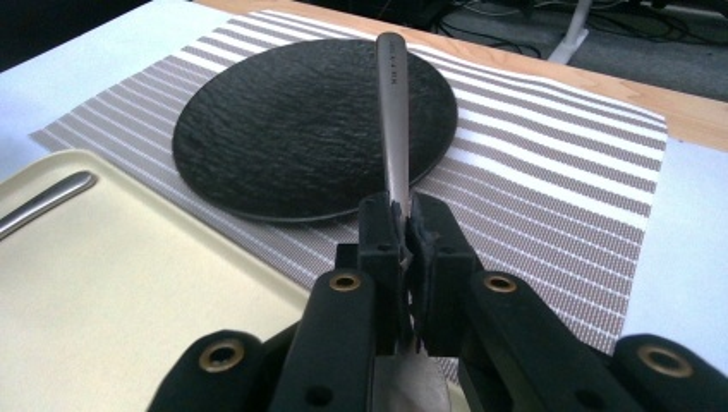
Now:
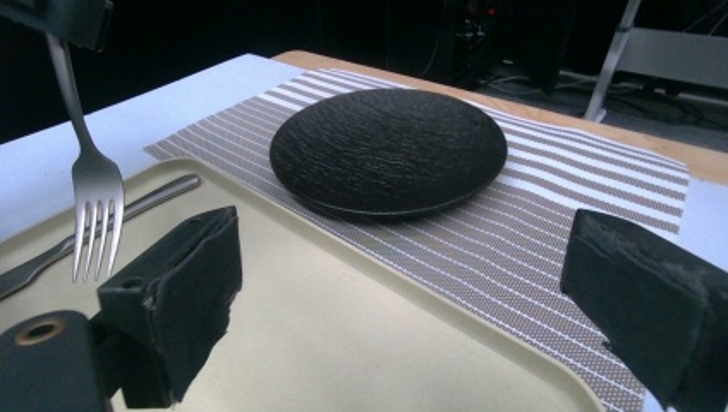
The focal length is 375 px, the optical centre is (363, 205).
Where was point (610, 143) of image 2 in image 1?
[581, 95]
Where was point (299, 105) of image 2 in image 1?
[221, 64]
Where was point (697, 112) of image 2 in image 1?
[683, 26]
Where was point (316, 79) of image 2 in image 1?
[244, 28]
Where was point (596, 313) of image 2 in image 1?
on the gripper
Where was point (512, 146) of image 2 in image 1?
[468, 108]
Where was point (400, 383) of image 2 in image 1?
out of view
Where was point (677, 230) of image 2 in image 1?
[648, 212]
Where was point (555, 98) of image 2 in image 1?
[535, 19]
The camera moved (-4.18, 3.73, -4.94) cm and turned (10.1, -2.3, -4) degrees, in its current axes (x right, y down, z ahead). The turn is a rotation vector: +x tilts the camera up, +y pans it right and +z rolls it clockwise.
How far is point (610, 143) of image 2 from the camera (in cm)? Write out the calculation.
Same point in image 1: (581, 95)
Lens distortion: small
With the camera's turn undone = (581, 95) rotated by (-10.1, 2.3, 4) degrees = (599, 178)
Parallax in y = 178 − 143 = 35 px
Pixels from centre = 178 − 205 = -27 px
Depth = (focal length × move down − pixels from centre × move ahead) ÷ parallax = (375 × 3.73 − (-27) × (-4.94)) ÷ 35 = (1398.75 − 133.38) ÷ 35 = 1265.37 ÷ 35 = 36.2 cm
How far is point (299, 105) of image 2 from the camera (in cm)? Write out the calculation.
Same point in image 1: (221, 64)
Lens distortion: small
With the camera's turn undone = (221, 64) rotated by (-10.1, 2.3, 4) degrees = (252, 128)
Parallax in x = 252 − 299 = -47 px
Pixels from centre = 252 − 363 = -111 px
Depth = (focal length × move right − pixels from centre × move ahead) ÷ parallax = (375 × (-4.18) − (-111) × (-4.94)) ÷ (-47) = (-1567.5 − 548.34) ÷ (-47) = -2115.84 ÷ (-47) = 45.0 cm
